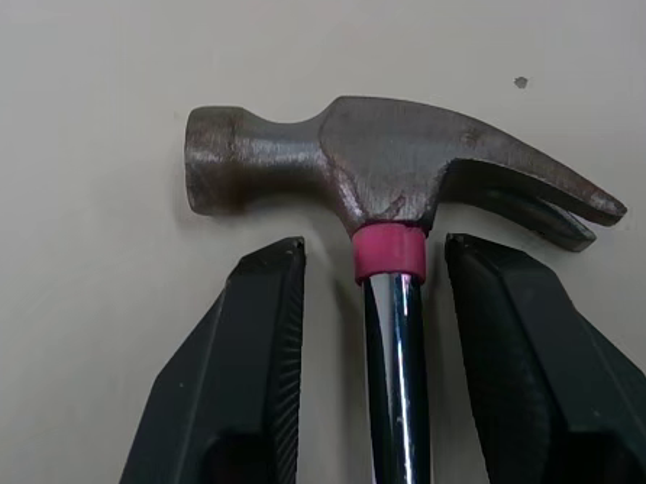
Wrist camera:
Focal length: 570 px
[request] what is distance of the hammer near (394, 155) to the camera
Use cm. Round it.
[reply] approximately 9 cm
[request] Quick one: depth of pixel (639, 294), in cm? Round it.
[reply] approximately 10 cm
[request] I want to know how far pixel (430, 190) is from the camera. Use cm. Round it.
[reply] approximately 9 cm
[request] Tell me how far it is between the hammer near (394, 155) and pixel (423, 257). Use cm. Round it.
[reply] approximately 2 cm
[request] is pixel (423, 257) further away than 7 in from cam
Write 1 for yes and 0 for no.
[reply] 0
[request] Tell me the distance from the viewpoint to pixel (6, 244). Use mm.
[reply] approximately 110 mm
